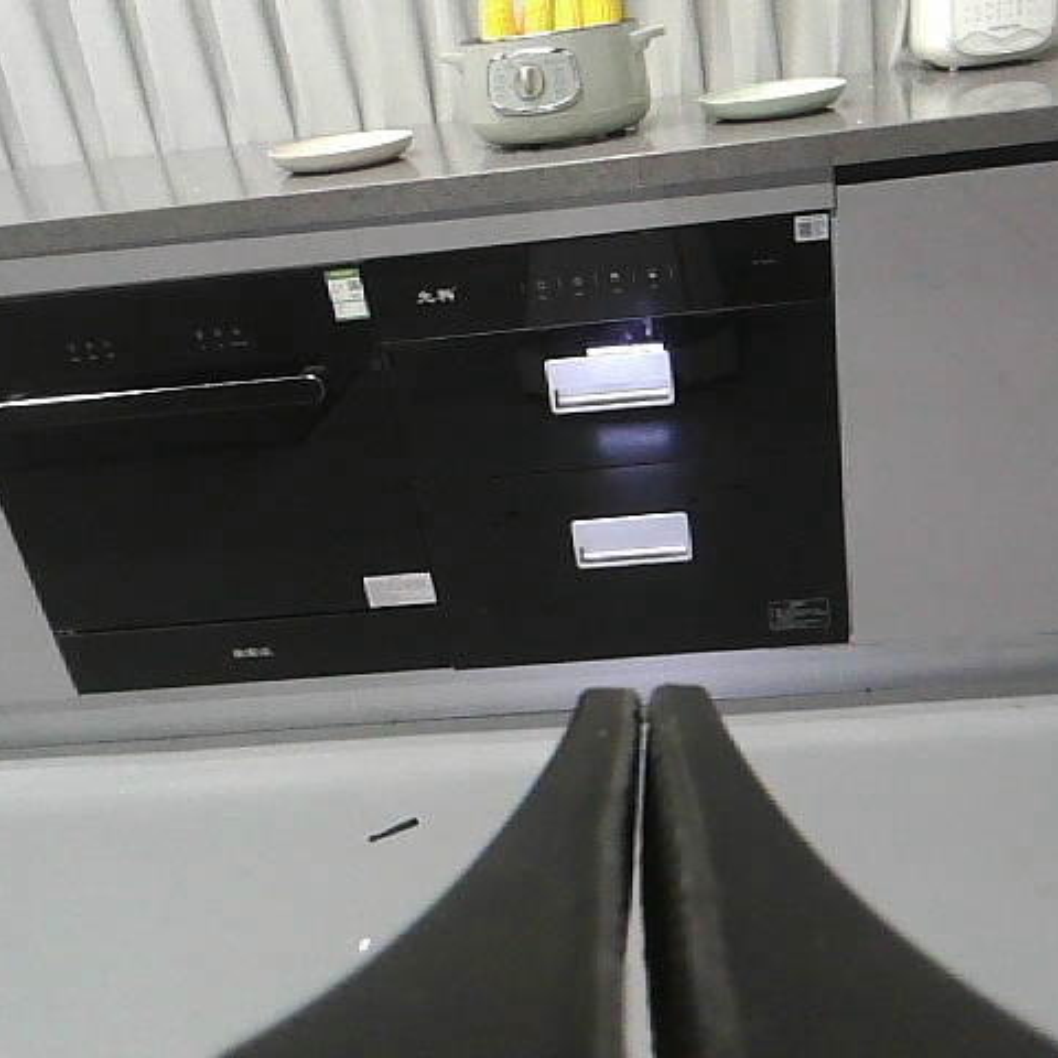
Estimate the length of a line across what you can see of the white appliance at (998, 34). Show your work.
Actual size ≈ 20.4 cm
Edges: (911, 34), (1052, 34)
Apparent size = 1052 - 911 = 141 px
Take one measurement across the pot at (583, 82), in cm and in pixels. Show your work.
Actual size ≈ 22.9 cm
Edges: (468, 97), (645, 74)
Apparent size = √((645 - 468)² + (97 - 74)²) = 178 px
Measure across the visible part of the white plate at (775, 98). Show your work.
Actual size ≈ 17.0 cm
Edges: (707, 107), (840, 91)
Apparent size = √((840 - 707)² + (107 - 91)²) = 134 px
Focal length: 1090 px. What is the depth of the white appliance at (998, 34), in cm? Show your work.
Distance from the camera = focal length · actual size / apparent size = 1090 · 20.4 / 141 = 157.7 cm
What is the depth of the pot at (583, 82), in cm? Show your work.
Distance from the camera = focal length · actual size / apparent size = 1090 · 22.9 / 178 = 140.2 cm
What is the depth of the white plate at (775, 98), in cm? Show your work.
Distance from the camera = focal length · actual size / apparent size = 1090 · 17.0 / 134 = 138.3 cm
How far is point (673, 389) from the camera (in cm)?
141.5
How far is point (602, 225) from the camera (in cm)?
132.4
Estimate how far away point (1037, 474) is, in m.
1.44
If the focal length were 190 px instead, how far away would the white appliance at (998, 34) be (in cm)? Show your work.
Distance from the camera = focal length · actual size / apparent size = 190 · 20.4 / 141 = 27.5 cm
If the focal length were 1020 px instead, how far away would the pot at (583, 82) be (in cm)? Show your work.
Distance from the camera = focal length · actual size / apparent size = 1020 · 22.9 / 178 = 131.2 cm
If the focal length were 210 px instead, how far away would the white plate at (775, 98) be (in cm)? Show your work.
Distance from the camera = focal length · actual size / apparent size = 210 · 17.0 / 134 = 26.6 cm
